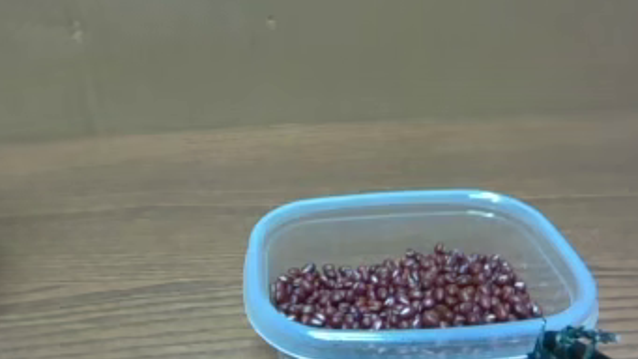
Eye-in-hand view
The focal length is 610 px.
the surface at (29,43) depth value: 22.4 in
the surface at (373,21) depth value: 23.3 in
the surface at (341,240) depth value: 14.2 in
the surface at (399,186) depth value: 20.5 in
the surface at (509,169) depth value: 21.4 in
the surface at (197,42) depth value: 23.0 in
